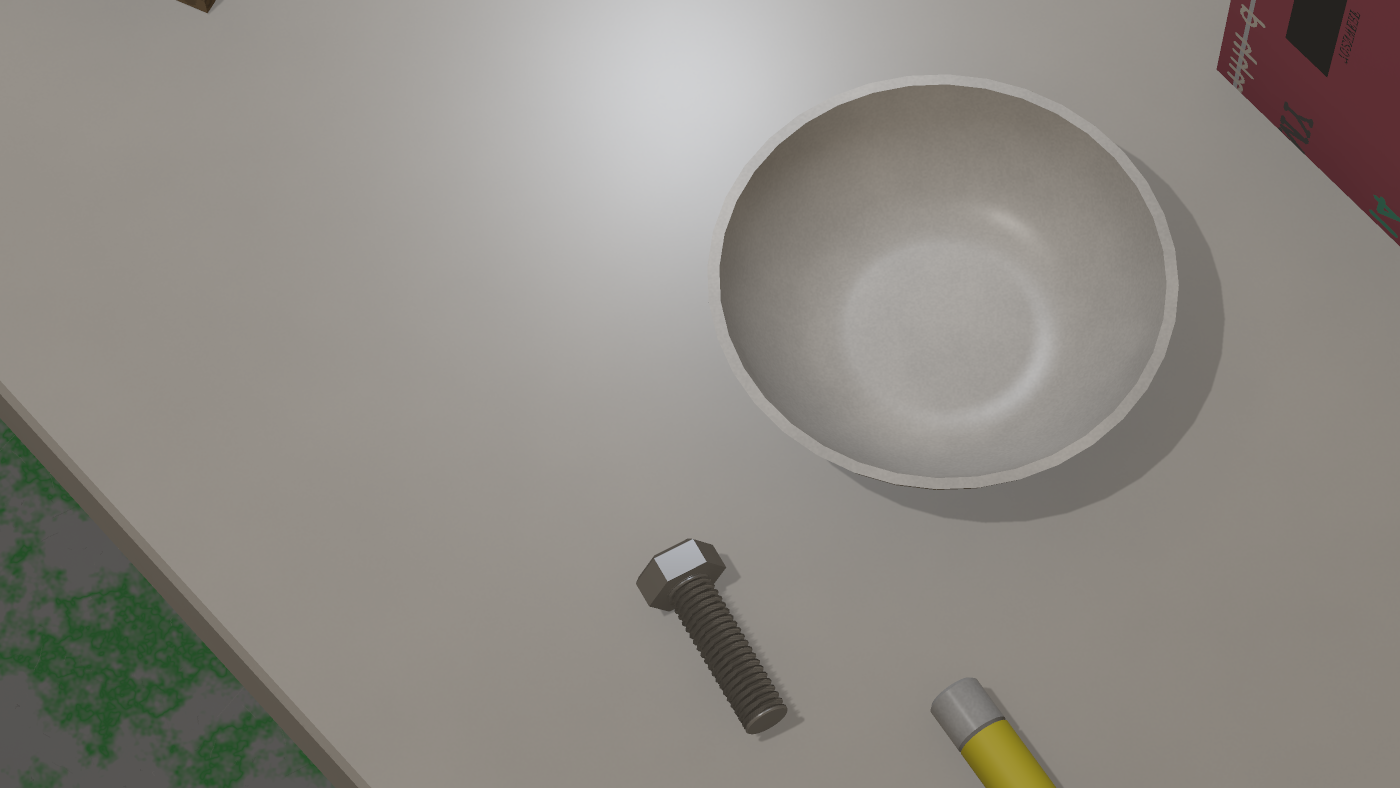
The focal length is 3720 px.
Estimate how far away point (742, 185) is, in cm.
94.0
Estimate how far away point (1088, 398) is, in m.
0.931
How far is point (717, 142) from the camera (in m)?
0.981
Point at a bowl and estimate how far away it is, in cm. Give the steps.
Location: (942, 281)
Edge pixels: (708, 291), (1177, 272)
Apparent size = sqrt((1177 - 708)^2 + (291 - 272)^2) = 469 px
Physical size: about 11.7 cm
Distance from the camera = focal length * physical size / apparent size = 3720 * 11.7 / 469 = 92.8 cm
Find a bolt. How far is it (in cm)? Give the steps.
Location: (712, 629)
Edge pixels: (665, 550), (771, 726)
Apparent size = sqrt((771 - 665)^2 + (726 - 550)^2) = 205 px
Physical size: about 5.0 cm
Distance from the camera = focal length * physical size / apparent size = 3720 * 5.0 / 205 = 90.7 cm
